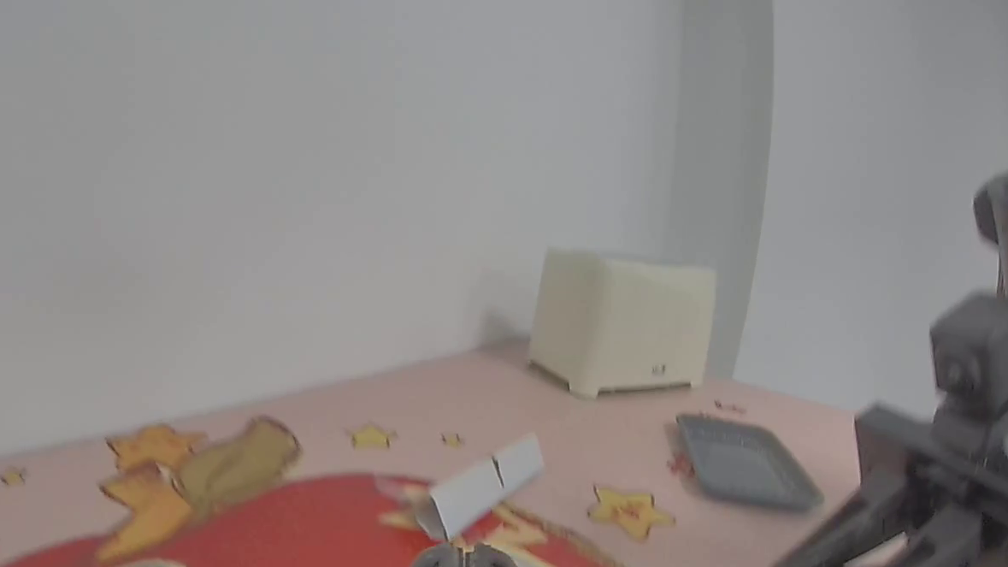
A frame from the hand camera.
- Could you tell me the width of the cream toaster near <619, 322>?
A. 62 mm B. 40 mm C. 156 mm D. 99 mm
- C
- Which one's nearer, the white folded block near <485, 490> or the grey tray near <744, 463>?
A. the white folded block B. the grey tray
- A
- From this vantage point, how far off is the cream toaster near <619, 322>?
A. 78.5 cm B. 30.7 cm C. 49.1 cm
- C
